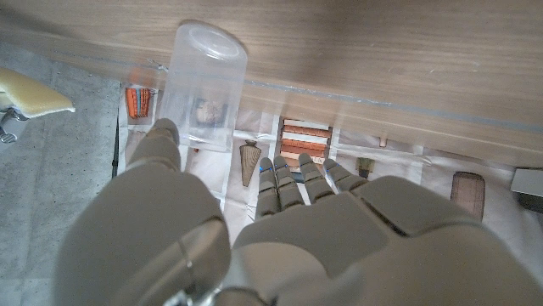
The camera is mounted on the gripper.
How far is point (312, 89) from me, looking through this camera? 24.8 cm
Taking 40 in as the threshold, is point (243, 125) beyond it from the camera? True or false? False
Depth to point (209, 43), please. 16.8 cm
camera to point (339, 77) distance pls 19.3 cm
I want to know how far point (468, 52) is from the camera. 11.2 cm
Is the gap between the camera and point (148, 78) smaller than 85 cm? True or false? True
